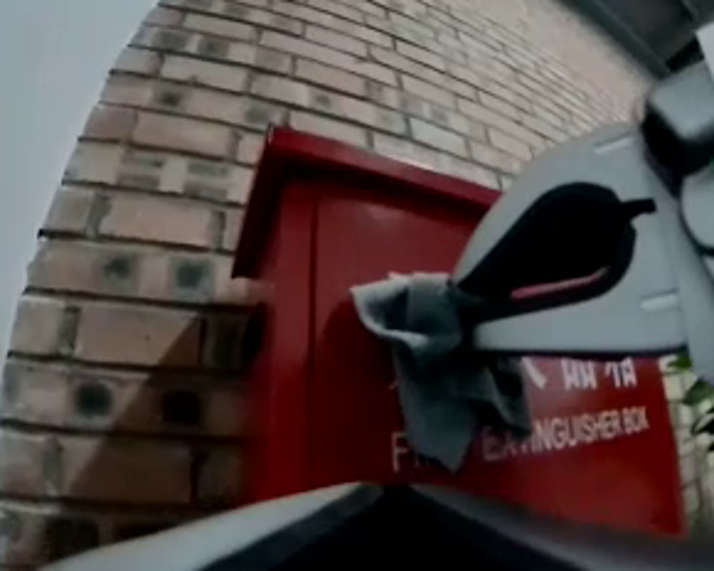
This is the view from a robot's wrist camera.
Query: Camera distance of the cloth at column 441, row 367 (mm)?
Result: 160
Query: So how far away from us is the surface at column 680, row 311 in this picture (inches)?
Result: 3.7
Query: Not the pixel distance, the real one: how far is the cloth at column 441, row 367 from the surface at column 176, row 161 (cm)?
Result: 37.2
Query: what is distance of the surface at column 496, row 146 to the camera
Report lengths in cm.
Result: 64.3
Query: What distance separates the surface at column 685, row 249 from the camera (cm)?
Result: 9.3
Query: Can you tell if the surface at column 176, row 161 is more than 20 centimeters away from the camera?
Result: Yes
